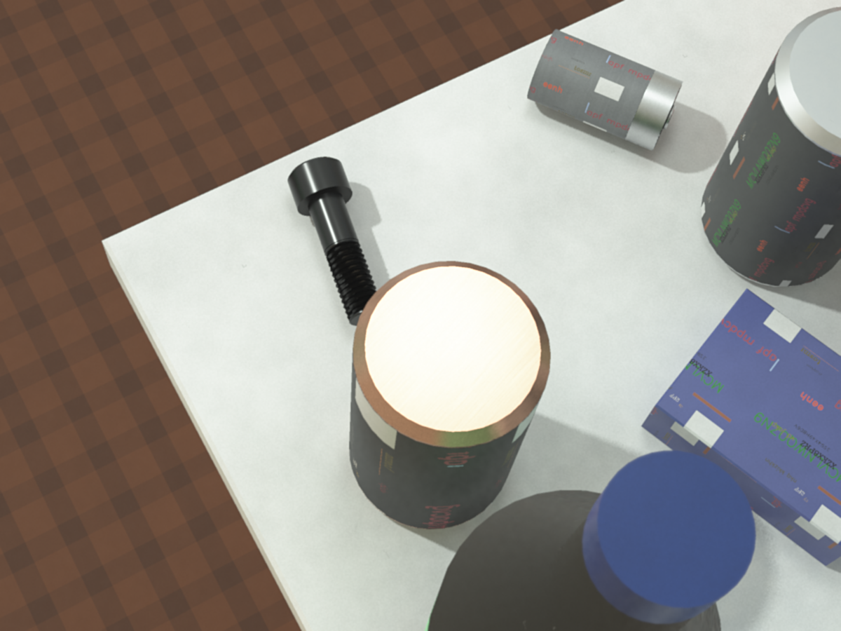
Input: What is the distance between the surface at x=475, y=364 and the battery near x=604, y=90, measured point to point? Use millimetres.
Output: 197 mm
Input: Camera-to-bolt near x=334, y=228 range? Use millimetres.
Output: 595 mm
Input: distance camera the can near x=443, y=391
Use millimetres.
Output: 463 mm
